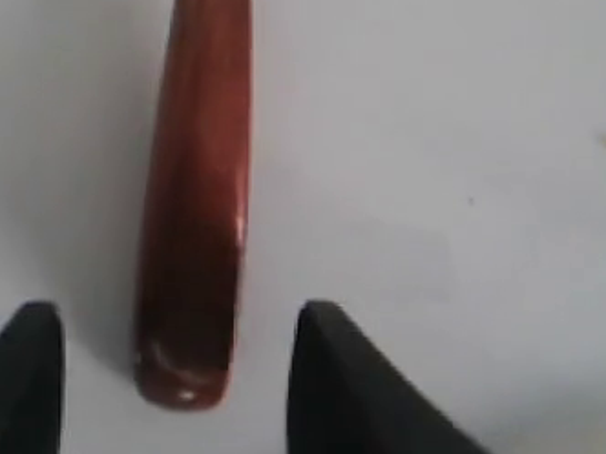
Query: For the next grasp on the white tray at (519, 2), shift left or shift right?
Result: right
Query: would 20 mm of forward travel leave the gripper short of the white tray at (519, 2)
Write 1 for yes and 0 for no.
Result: 1
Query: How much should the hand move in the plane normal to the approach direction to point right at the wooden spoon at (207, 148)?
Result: right 4 mm, up 27 mm
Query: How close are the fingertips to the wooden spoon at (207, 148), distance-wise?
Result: 29 mm
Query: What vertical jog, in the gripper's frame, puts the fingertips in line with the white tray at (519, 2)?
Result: up 42 mm
